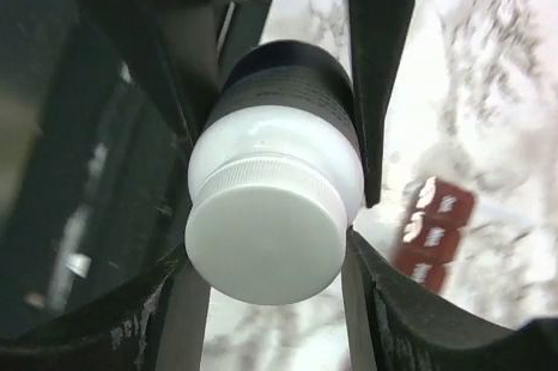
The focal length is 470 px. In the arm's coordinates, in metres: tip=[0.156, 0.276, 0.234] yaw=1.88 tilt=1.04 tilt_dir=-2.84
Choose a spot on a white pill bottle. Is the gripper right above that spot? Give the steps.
White pill bottle: at (276, 170)
Going straight down, the gripper lands at: (275, 244)
Error right in the picture ≈ 0.002 m
Error up in the picture ≈ 0.016 m
Picture right, in the arm's axes = (cos(yaw), sin(yaw)) = (cos(1.88), sin(1.88)) = (-0.304, 0.953)
Picture up, in the arm's axes = (-sin(yaw), cos(yaw)) = (-0.953, -0.304)
Move = error right × picture right + error up × picture up = 0.002 × (-0.304, 0.953) + 0.016 × (-0.953, -0.304) = (-0.016, -0.003) m
Target = tip + move = (0.156, 0.276) + (-0.016, -0.003) = (0.140, 0.273) m
Distance to move = √((-0.016)² + (-0.003)²) = 0.016 m
Lined up (within 0.02 m)? 0.016 < 0.02, so yes
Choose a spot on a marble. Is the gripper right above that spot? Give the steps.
Marble: at (534, 95)
Going straight down, the gripper lands at: (275, 244)
Error right in the picture ≈ 0.203 m
Error up in the picture ≈ 0.124 m
Picture right, in the arm's axes = (cos(yaw), sin(yaw)) = (cos(1.88), sin(1.88)) = (-0.304, 0.953)
Picture up, in the arm's axes = (-sin(yaw), cos(yaw)) = (-0.953, -0.304)
Move = error right × picture right + error up × picture up = 0.203 × (-0.304, 0.953) + 0.124 × (-0.953, -0.304) = (-0.180, 0.156) m
Target = tip + move = (0.156, 0.276) + (-0.180, 0.156) = (-0.024, 0.432) m
Distance to move = √((-0.180)² + 0.156²) = 0.238 m
Lined up (within 0.02 m)? 0.238 ≥ 0.02, so no
